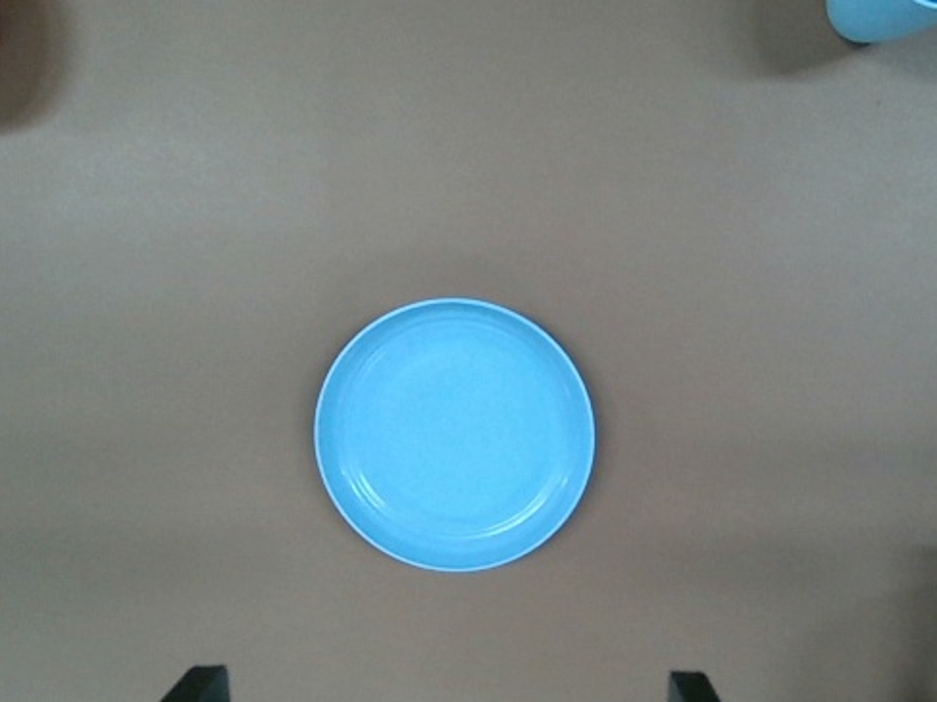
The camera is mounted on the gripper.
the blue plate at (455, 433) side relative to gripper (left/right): left
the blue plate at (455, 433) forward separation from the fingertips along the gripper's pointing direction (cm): 38
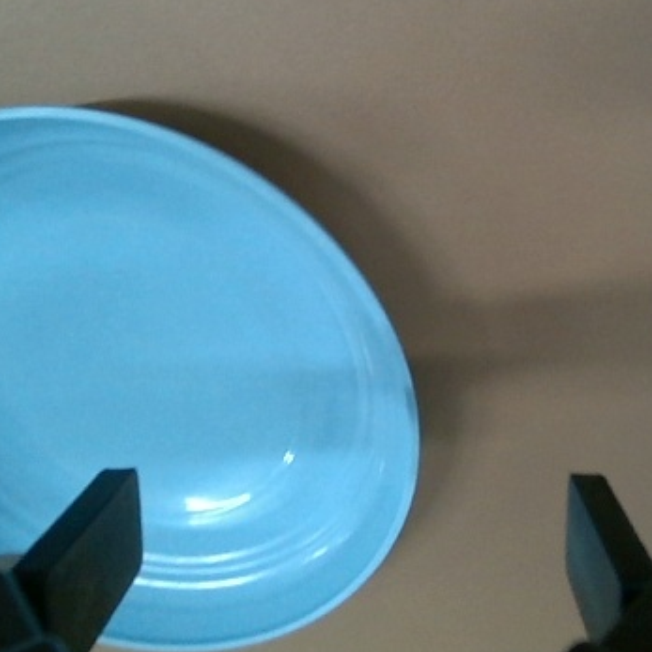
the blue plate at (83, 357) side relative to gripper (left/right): left
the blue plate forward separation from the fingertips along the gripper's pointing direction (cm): 8
